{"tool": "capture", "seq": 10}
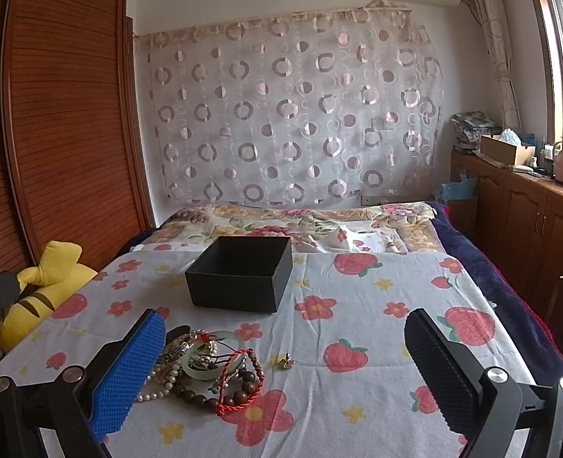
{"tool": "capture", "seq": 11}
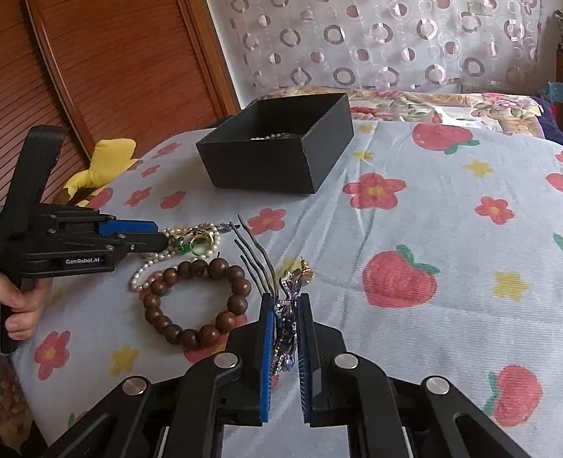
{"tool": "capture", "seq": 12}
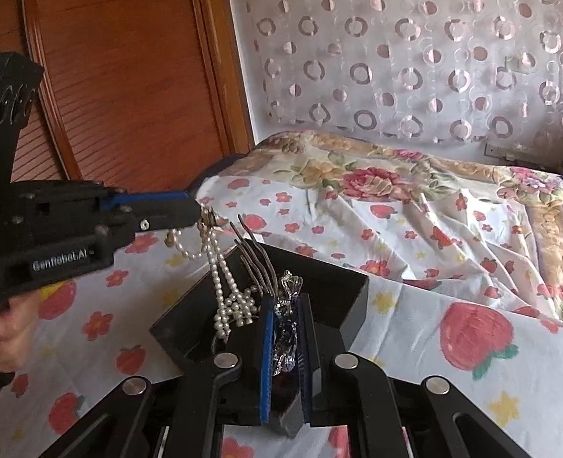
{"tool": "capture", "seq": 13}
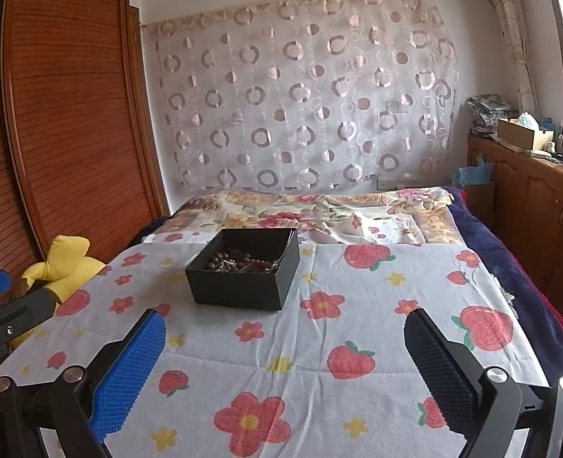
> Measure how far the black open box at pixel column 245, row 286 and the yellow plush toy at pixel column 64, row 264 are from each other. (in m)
0.614
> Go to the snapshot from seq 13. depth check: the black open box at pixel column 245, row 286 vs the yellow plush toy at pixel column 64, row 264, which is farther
yellow plush toy
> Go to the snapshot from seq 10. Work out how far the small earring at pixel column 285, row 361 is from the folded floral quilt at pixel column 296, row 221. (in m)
1.167
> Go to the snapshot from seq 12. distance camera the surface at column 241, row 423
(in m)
0.065
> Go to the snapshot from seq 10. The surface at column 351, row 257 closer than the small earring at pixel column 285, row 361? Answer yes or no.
No.
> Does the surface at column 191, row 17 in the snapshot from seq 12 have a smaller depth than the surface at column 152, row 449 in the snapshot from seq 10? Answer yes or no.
No.
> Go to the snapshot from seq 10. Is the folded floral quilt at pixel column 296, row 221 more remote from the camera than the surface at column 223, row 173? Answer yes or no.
No.
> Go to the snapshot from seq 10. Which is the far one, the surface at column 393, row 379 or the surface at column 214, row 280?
surface at column 214, row 280
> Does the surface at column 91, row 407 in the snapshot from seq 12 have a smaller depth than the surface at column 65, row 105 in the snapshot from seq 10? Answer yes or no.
Yes.
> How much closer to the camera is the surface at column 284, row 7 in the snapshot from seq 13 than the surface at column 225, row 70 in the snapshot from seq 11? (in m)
0.405
